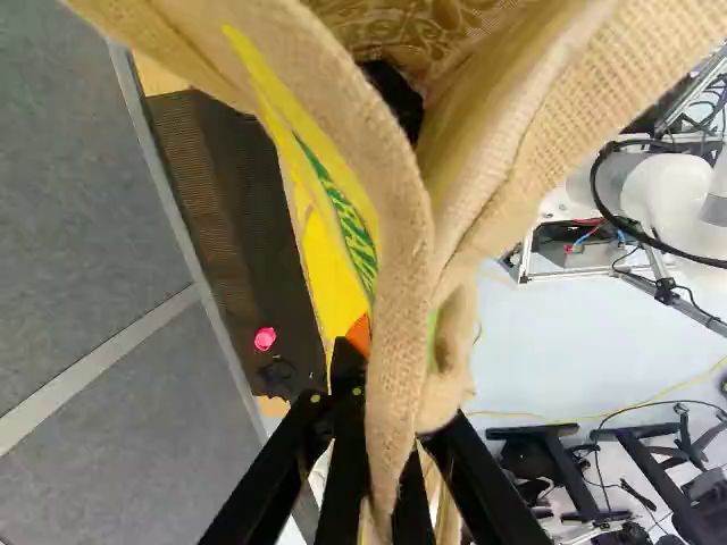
Q1. Is the spot at pixel (x=124, y=405) set back farther from the camera than the spot at pixel (x=234, y=307)? (yes/no)
A1. no

Q2. What is the Euclidean distance between the spot at pixel (x=520, y=350) and the spot at pixel (x=210, y=227)? Report lengths in metres.
A2. 1.648m

Q3. From the camera's point of view, is the spot at pixel (x=520, y=350) or the spot at pixel (x=284, y=257) farther away?
A3. the spot at pixel (x=520, y=350)

